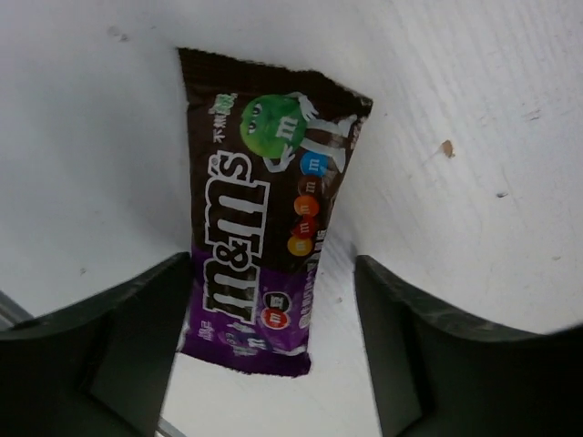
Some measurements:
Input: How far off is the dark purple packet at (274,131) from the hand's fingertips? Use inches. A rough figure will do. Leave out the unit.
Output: 2
